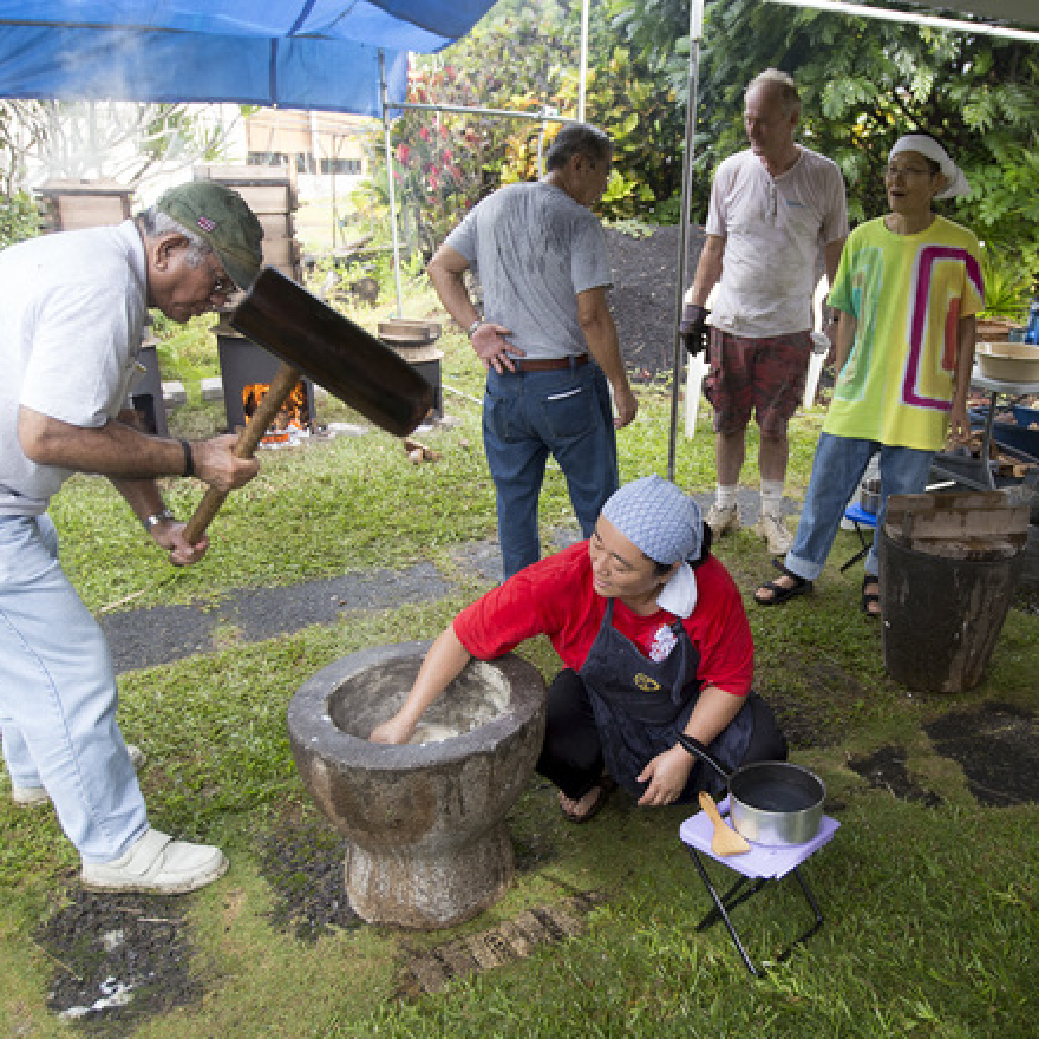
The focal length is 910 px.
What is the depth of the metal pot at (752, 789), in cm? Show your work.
Opposite edges: (678, 743), (824, 784)
Real span ≈ 37.9 cm
Apparent span = √((824 − 678)² + (784 − 743)²) = 152 px
Distance from the camera = focal length × real span / apparent span = 910 × 37.9 / 152 = 226.9 cm
